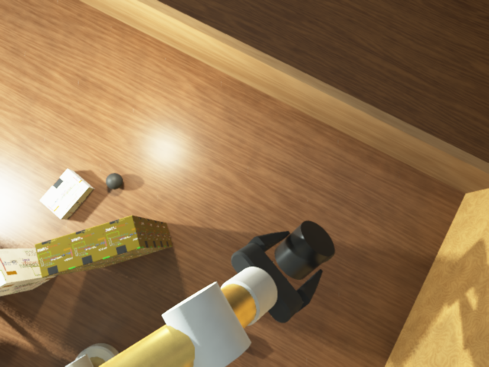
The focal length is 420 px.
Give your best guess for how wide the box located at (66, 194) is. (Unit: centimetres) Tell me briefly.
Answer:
Around 10.3 cm, I'd say.
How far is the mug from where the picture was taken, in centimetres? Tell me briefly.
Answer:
Somewhere near 71.8 cm.
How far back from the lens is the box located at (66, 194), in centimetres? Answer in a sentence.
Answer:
It's 99.0 cm away.
